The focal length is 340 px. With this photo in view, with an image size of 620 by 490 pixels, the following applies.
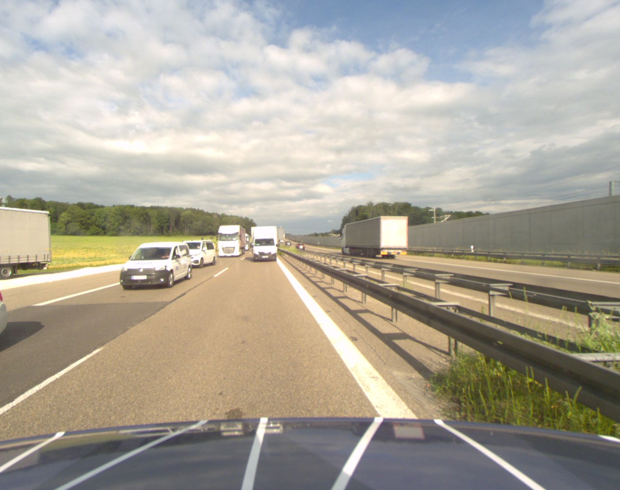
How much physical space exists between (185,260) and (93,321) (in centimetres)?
713

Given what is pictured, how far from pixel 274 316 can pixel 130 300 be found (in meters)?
5.33

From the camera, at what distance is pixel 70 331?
20.8 feet

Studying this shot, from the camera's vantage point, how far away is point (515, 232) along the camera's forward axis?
37151 millimetres

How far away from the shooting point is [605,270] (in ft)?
71.8

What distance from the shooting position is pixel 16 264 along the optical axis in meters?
17.2

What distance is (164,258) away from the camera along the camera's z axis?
14.0 metres

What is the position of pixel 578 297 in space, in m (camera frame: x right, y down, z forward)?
(7.75, 1.56, 11.24)

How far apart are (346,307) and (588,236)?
29.0 meters

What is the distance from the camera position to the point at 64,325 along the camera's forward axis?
6866 millimetres

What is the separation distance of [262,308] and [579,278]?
15.6m

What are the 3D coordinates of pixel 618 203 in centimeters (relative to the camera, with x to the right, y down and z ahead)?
(2130, -292, 2730)

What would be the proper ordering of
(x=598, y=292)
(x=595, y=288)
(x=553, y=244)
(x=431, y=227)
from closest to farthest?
(x=598, y=292) → (x=595, y=288) → (x=553, y=244) → (x=431, y=227)

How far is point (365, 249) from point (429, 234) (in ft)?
58.3

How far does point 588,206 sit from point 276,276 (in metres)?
26.7

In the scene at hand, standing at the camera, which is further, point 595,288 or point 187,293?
point 595,288

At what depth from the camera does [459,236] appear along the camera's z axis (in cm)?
4593

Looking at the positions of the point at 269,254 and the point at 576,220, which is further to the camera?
the point at 576,220

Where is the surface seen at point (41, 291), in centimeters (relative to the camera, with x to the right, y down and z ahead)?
(-1100, 189, 1241)

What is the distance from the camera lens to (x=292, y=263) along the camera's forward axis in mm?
26173

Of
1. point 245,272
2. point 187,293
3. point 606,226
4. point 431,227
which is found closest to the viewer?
point 187,293

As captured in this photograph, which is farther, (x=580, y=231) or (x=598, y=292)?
(x=580, y=231)

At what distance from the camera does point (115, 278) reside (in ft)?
57.4
